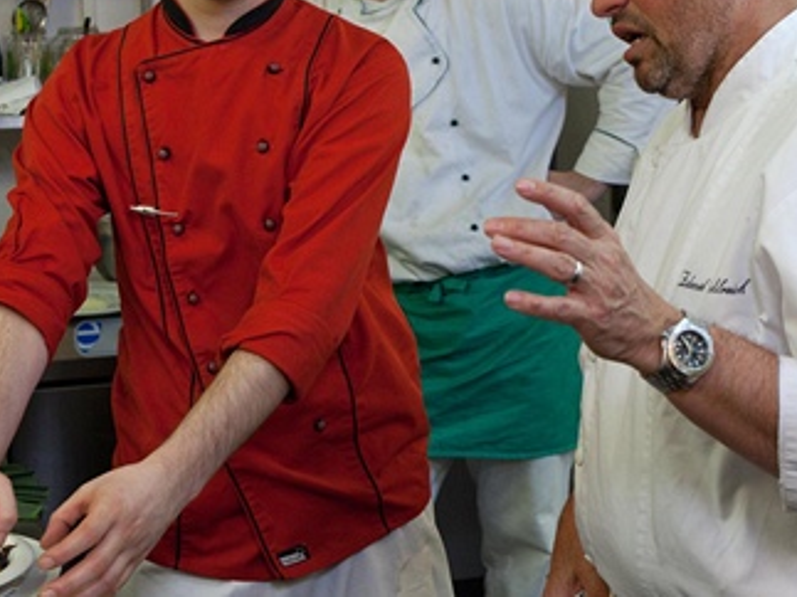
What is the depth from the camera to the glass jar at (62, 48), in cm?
352.0
